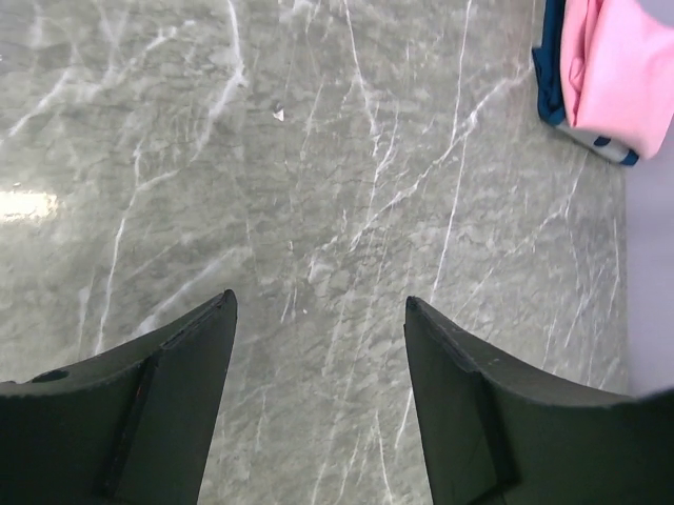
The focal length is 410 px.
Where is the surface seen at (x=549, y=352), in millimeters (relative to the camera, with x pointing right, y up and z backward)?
(283, -130, -542)

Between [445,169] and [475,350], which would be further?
[445,169]

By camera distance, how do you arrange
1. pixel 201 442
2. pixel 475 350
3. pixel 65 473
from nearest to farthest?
1. pixel 65 473
2. pixel 475 350
3. pixel 201 442

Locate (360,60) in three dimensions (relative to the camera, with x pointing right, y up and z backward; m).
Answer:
(0.022, 0.174, -0.366)

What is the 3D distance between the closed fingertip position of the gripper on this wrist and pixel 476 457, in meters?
0.082

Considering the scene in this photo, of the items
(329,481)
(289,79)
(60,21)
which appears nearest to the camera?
(60,21)

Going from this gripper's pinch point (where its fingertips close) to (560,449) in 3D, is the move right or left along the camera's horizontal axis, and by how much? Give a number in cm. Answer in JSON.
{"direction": "right", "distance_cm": 3.5}

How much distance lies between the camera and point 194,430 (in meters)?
0.109

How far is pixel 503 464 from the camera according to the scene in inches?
2.61

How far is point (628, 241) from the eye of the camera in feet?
2.180

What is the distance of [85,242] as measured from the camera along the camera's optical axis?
0.256 metres

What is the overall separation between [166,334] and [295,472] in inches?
11.31

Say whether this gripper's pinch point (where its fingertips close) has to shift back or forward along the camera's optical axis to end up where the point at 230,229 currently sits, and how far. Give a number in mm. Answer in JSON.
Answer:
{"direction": "forward", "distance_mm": 157}

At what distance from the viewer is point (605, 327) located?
2.046ft

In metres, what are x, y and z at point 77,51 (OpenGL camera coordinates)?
(-0.159, 0.126, -0.251)

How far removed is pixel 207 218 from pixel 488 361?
249 millimetres

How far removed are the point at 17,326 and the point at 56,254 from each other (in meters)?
0.047

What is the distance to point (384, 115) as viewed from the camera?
1.253 ft

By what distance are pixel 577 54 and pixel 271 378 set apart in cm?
50.4

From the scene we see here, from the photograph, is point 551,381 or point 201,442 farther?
point 201,442

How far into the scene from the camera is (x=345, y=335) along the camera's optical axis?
1.197ft

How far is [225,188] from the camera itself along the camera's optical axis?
304 millimetres

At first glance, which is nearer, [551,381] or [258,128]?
[551,381]

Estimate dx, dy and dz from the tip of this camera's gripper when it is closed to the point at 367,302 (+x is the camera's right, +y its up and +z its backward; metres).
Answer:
(0.035, -0.025, -0.227)

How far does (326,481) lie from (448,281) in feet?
0.738

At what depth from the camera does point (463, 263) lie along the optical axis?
0.446 metres
